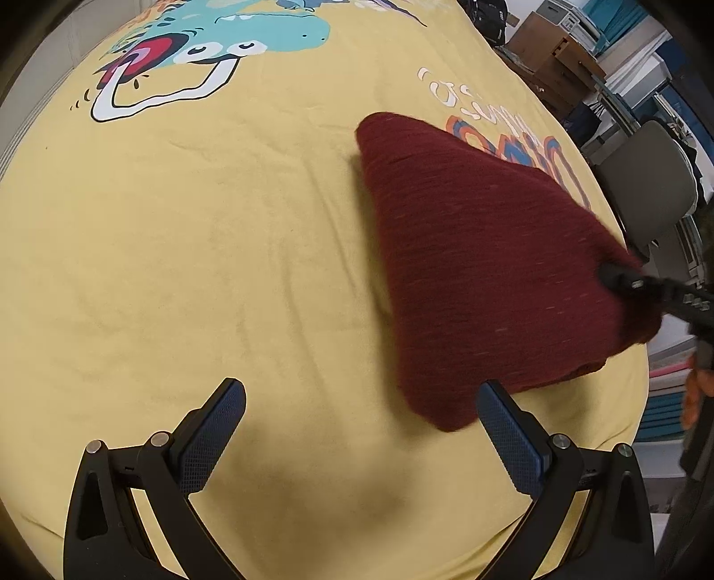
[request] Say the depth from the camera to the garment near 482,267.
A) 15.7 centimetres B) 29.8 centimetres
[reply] A)
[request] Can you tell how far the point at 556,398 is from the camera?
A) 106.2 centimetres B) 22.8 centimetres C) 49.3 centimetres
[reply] B)
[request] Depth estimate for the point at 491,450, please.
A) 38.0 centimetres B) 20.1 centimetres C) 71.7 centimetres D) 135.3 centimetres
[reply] B)
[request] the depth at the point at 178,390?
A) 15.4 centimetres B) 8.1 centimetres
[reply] A)
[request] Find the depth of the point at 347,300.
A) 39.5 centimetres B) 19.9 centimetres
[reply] B)
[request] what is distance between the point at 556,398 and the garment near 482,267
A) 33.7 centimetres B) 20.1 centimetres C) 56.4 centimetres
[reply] B)
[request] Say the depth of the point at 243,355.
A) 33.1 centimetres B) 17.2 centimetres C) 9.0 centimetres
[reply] B)
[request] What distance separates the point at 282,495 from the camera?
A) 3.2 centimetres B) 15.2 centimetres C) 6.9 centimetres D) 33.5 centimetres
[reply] B)
